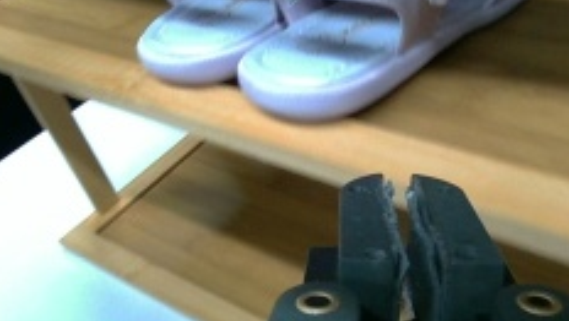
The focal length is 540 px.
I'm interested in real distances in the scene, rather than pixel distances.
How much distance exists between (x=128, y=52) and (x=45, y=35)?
0.194ft

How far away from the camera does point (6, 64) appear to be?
26.1 cm

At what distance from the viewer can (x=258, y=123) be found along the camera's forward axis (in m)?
0.18

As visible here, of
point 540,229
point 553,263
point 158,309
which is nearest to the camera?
point 540,229

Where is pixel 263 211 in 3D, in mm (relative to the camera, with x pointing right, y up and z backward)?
(-14, -40, -415)

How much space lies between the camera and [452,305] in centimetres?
7.1

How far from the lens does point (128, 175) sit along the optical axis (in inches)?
19.28

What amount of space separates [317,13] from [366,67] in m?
0.04

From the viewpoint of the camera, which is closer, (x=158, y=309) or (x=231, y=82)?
(x=231, y=82)

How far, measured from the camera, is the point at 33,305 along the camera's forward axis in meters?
0.40

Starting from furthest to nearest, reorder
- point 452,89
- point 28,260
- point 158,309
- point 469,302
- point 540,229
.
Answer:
point 28,260, point 158,309, point 452,89, point 540,229, point 469,302

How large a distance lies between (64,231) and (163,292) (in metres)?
0.13

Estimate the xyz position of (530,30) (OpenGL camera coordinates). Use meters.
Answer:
(0.102, 0.054, -0.211)

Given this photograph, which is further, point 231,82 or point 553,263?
point 553,263

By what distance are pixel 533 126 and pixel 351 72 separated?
6.0 cm

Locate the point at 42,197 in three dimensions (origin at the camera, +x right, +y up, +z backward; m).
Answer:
(-0.207, -0.033, -0.489)

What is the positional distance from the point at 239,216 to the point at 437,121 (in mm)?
266

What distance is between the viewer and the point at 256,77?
0.585ft

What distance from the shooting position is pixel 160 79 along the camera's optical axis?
8.45 inches

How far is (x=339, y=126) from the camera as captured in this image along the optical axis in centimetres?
17.5

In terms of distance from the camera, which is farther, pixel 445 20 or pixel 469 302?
pixel 445 20

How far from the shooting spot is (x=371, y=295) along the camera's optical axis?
2.90 inches

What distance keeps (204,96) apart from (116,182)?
312 mm
